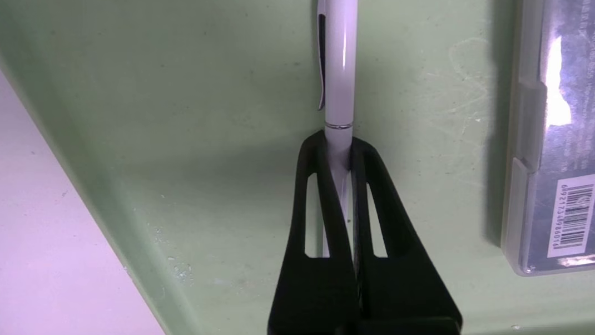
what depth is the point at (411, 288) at Estimated at 73 millimetres.
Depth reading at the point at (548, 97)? It's 98 millimetres away.
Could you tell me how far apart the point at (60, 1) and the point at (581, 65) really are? Just about 150 millimetres.
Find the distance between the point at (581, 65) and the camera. Its depth is about 94 millimetres.
